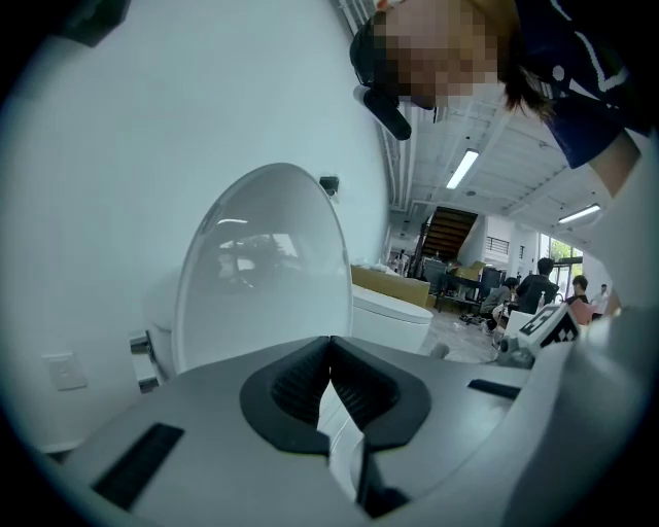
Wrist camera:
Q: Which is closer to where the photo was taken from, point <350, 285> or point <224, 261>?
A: point <224, 261>
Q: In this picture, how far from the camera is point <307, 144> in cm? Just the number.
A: 67
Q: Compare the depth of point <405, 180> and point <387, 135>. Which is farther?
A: point <405, 180>
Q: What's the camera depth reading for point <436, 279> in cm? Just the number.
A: 334
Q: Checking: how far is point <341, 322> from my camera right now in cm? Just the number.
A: 37
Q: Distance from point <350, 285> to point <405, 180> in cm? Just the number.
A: 351
